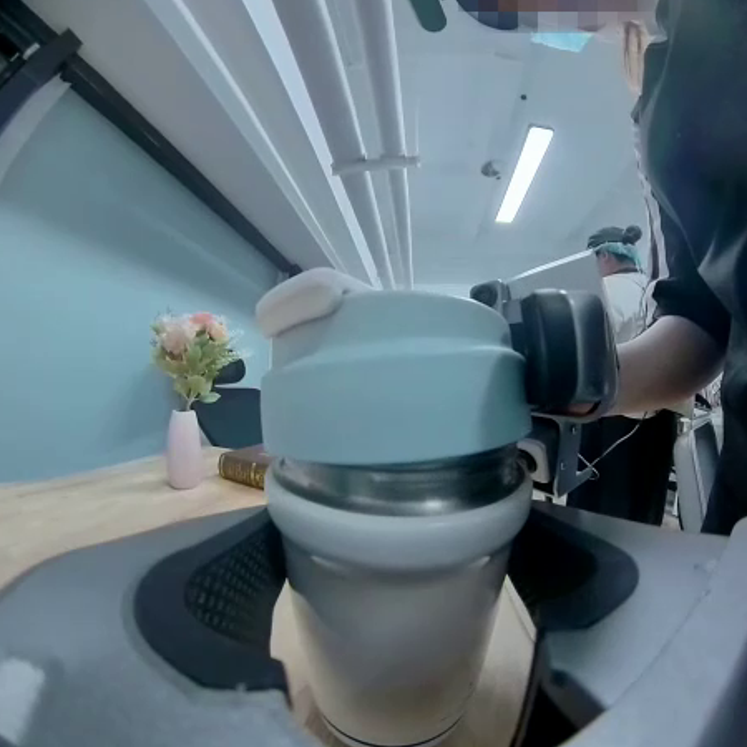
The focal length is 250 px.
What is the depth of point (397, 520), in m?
0.07
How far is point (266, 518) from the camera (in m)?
0.09
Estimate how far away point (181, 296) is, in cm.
81.8
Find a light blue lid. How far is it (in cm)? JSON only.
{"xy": [397, 377], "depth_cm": 5.0}
